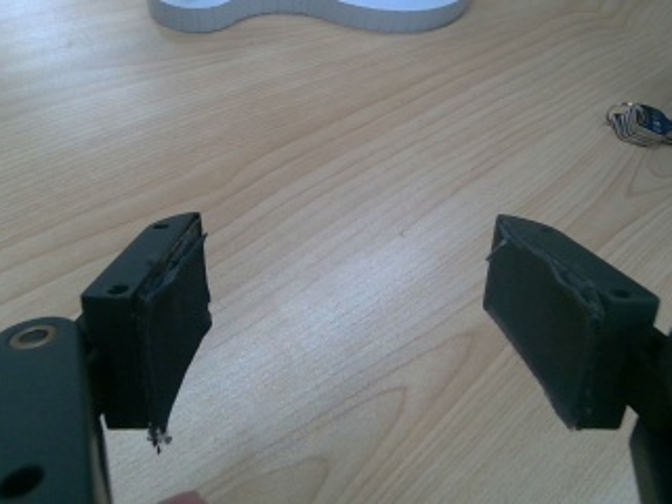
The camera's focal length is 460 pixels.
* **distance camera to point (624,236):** 24 cm
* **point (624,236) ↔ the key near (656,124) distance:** 9 cm
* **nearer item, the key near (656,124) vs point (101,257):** Point (101,257)
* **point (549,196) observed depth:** 25 cm
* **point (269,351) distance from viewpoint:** 17 cm
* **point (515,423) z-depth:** 17 cm
